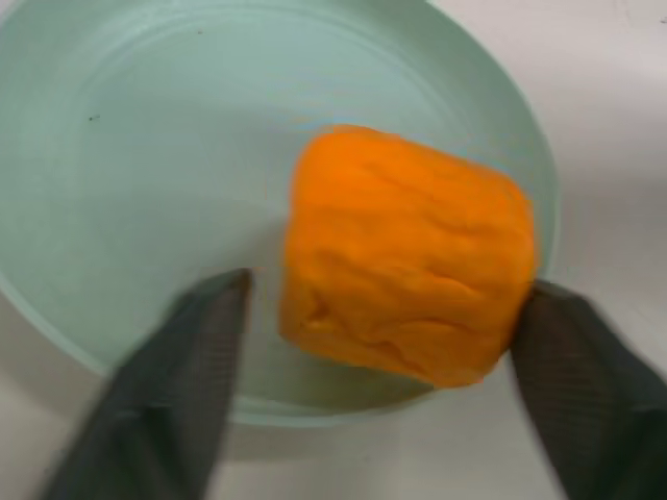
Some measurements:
distance from camera to the fruit at [409, 255] (mm): 82
3D distance between the surface at [29, 397] and the fruit at [409, 255] (mm): 107
estimated depth of the surface at [243, 32] (mm): 184
depth at the surface at [29, 397] (mm): 108
